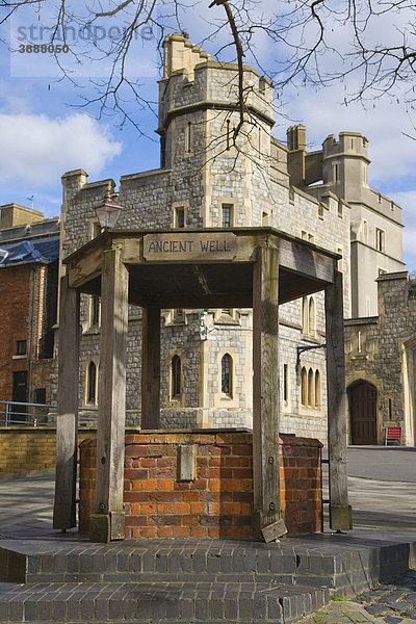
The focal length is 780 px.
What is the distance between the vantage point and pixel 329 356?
6906mm

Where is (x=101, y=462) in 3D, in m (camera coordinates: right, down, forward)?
(-0.81, 1.15, 5.97)

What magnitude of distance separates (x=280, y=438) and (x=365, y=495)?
5775mm

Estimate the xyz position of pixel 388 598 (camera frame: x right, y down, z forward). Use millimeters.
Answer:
(1228, 1950, 5336)

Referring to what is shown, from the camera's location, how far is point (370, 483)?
14055 mm

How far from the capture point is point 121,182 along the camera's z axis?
31781 millimetres

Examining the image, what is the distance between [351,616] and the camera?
4.78 m

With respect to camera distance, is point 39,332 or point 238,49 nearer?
point 238,49

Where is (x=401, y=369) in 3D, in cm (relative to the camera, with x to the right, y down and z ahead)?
(804, 239, 3250)

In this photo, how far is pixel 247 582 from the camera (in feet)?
16.8

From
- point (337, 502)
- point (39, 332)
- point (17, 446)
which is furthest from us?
point (39, 332)

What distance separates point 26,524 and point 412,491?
6955 millimetres

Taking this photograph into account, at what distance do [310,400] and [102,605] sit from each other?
92.4 ft

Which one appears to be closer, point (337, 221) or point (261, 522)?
point (261, 522)

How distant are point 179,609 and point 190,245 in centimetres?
283

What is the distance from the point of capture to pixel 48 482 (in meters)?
14.7

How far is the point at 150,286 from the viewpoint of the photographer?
7.64m

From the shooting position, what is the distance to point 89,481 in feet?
21.2

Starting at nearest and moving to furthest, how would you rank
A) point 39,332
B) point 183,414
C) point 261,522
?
point 261,522, point 183,414, point 39,332

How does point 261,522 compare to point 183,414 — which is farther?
point 183,414

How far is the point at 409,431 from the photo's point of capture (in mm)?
32125

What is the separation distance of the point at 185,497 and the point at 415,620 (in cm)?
197

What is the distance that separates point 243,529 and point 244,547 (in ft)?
1.53
